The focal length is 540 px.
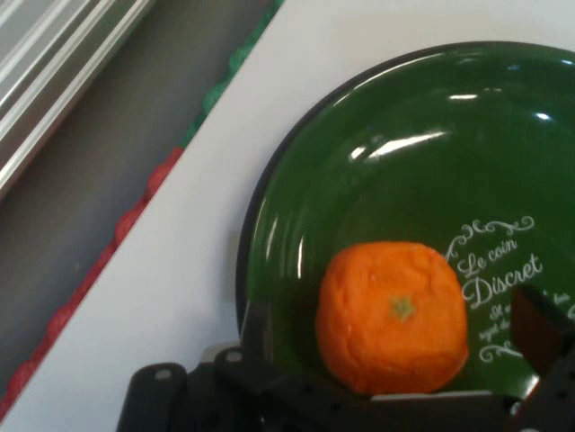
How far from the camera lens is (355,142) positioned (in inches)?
10.43

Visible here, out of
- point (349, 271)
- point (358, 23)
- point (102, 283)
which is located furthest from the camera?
point (358, 23)

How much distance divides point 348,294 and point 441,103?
119mm

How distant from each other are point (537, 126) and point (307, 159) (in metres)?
0.12

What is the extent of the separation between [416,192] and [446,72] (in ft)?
0.20

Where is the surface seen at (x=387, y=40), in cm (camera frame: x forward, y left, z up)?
(29.8, -5.4, 9.6)

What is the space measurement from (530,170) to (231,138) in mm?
147

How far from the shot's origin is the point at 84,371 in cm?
23.9

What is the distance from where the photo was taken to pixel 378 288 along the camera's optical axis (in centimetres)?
20.6

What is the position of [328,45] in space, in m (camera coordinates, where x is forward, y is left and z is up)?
(0.299, -0.022, 0.093)

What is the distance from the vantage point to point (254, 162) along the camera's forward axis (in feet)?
0.90

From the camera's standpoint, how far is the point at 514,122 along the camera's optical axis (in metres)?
0.27

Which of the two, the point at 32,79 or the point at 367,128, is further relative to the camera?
the point at 32,79

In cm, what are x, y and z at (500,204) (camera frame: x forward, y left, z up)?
(25.7, -10.0, 0.5)

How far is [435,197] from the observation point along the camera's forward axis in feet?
0.85

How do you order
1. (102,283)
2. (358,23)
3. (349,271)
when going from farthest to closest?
(358,23) > (102,283) > (349,271)

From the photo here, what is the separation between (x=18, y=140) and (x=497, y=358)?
28.4 centimetres

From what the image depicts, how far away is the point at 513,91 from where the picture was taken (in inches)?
10.60

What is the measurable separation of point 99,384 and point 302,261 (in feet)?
0.34

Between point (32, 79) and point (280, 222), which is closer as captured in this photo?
point (280, 222)

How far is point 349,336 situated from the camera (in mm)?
201

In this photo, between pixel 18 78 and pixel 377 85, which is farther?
pixel 18 78

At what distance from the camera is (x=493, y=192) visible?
0.26 meters
